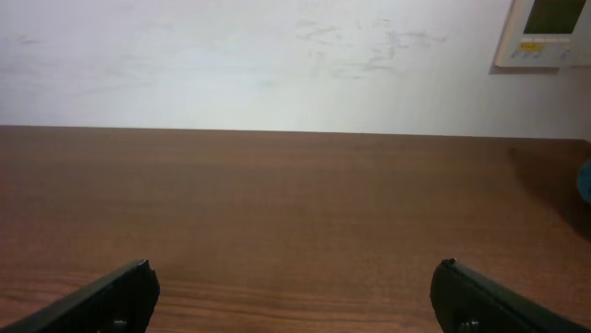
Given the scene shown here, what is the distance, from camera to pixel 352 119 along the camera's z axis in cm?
60.5

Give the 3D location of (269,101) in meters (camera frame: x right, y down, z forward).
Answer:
(-0.047, -0.128, 0.598)

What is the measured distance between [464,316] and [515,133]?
65.9cm

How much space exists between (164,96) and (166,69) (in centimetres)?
5.5

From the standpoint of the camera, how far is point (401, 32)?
52.1 centimetres

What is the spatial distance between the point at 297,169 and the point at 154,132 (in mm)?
328

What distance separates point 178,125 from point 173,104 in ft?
0.145

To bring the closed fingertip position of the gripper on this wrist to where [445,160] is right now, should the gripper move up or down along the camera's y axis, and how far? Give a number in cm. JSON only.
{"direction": "up", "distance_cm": 4.3}

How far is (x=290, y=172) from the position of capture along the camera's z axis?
1.573 feet

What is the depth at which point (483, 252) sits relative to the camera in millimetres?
330

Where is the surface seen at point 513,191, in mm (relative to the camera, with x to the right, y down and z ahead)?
(324, 39, 434)

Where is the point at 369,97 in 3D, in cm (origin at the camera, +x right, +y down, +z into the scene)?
(14.9, -13.1, 58.0)

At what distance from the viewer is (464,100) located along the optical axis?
1.865 feet

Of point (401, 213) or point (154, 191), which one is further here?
point (154, 191)

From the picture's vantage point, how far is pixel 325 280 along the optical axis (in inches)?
11.74

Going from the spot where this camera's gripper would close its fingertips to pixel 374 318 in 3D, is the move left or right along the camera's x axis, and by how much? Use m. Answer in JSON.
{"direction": "right", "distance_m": 0.072}

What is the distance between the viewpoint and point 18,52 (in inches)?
22.77

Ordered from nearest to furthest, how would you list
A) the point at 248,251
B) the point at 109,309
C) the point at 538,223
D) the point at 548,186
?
the point at 109,309 → the point at 248,251 → the point at 538,223 → the point at 548,186

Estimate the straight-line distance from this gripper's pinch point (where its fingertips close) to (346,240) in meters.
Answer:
0.266

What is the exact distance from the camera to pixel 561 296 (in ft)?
0.930

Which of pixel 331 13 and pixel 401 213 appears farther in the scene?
pixel 331 13

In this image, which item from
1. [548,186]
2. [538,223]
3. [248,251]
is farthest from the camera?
[548,186]

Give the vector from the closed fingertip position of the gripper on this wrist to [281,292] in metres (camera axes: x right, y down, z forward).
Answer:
(-0.011, 0.087, 0.191)

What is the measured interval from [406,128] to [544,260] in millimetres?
338

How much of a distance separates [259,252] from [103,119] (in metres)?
0.517

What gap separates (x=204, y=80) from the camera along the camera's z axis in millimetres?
585

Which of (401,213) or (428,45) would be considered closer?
(401,213)
